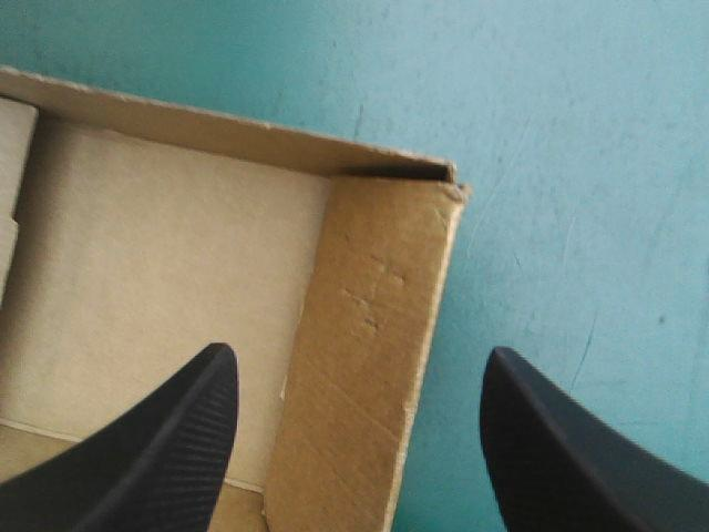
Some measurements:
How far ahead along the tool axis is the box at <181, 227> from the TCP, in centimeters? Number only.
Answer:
18.0
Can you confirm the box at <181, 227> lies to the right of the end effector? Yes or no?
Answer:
no
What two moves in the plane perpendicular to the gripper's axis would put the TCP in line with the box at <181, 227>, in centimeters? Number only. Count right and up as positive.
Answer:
[-9.6, -2.6]
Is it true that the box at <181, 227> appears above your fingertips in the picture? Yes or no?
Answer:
yes
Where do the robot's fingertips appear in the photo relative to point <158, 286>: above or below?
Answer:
below
